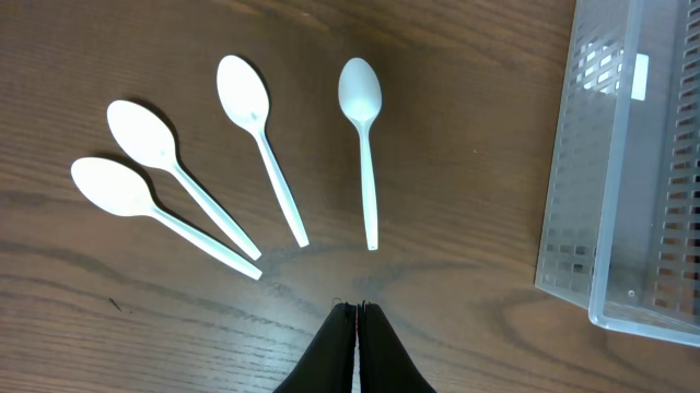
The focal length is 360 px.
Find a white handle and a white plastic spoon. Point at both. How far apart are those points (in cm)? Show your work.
White handle: pixel (212, 247), depth ~ 29.1 cm
White plastic spoon: pixel (142, 132), depth ~ 28.9 cm
Difference in the image plane ~ 11.0 cm
Depth difference = 29.1 - 28.9 = 0.2 cm
Distance = sqrt(difference in the image plane**2 + depth difference**2) = sqrt(11.0**2 + 0.2**2) = 11.0 cm
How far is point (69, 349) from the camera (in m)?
0.279
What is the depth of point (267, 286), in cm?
29.5
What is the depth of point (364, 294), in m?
0.300
